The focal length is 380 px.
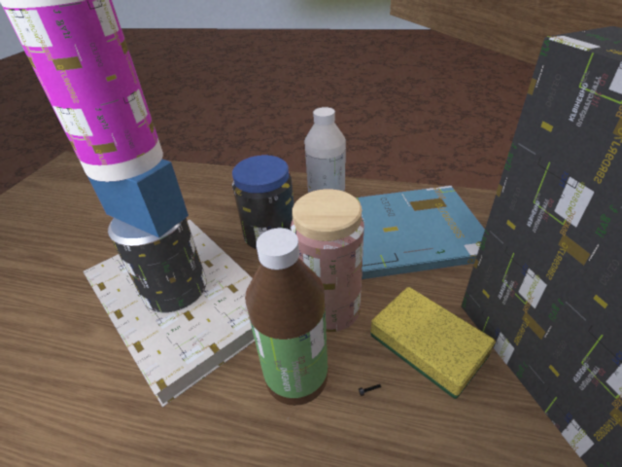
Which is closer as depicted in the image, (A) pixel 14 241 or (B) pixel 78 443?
(B) pixel 78 443

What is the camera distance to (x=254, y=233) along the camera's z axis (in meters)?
0.51

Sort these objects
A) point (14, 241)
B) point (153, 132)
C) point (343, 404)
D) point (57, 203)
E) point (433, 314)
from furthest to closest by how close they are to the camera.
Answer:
point (57, 203) > point (14, 241) > point (433, 314) > point (343, 404) > point (153, 132)

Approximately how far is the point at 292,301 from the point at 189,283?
17.8 centimetres

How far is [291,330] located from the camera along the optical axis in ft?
0.96

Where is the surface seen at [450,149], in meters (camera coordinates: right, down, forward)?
(0.806, -0.486, 2.226)

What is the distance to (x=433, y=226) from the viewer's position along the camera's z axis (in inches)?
21.11

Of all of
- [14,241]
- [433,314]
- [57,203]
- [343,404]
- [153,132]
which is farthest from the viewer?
[57,203]

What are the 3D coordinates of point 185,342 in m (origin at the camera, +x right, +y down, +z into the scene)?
(-0.131, 0.114, 0.401)

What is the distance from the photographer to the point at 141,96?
0.31m

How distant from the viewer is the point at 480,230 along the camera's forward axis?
52.5cm

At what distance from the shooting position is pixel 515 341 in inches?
14.45

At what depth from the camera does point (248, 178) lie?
0.47 metres

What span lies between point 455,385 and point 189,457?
0.810 ft

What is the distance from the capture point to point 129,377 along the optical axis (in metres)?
0.40

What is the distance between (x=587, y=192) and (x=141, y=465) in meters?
0.41

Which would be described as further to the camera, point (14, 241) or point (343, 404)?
point (14, 241)

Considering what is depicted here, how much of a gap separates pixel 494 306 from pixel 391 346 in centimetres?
11.1

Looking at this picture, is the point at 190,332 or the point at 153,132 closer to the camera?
the point at 153,132

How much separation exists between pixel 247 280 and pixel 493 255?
0.27 metres

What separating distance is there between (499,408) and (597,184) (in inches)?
8.72

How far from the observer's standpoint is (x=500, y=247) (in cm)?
35.6

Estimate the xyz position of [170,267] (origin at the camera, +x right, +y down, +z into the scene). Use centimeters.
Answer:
(-14.2, 3.4, 39.0)
